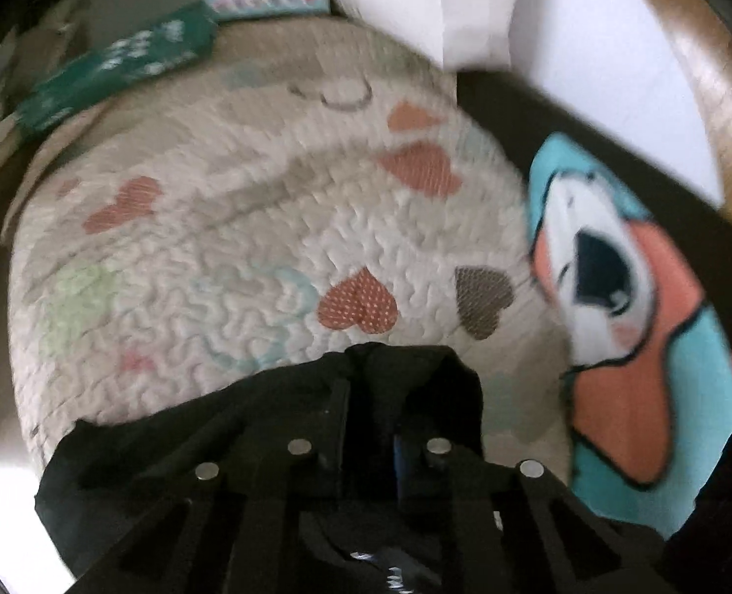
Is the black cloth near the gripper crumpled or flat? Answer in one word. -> Crumpled
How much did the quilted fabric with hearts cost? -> Can't tell from the photo.
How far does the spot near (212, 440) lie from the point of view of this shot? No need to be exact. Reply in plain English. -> Close to 150 millimeters.
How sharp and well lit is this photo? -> The photo is rather dim and soft, with noticeable blur towards the top.
